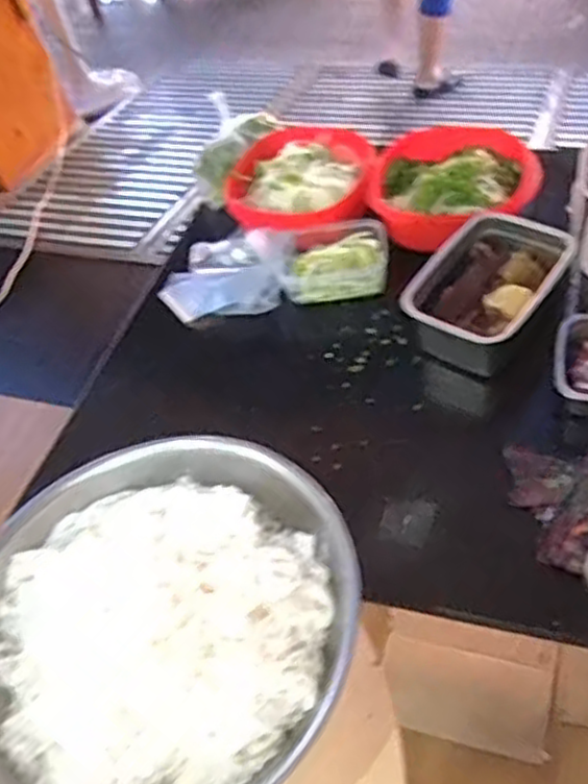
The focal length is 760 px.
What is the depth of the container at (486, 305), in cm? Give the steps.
Endpoints: (538, 222), (436, 359)
Actual span ≈ 22.2 cm
Span in the image = √((538 − 436)² + (359 − 222)²) = 171 px
Depth = focal length × actual span / span in the image = 760 × 22.2 / 171 = 98.7 cm
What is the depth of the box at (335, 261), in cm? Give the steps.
Endpoints: (287, 265), (388, 265)
Actual span ≈ 14.5 cm
Span in the image = 388 − 287 = 101 px
Depth = focal length × actual span / span in the image = 760 × 14.5 / 101 = 109.1 cm
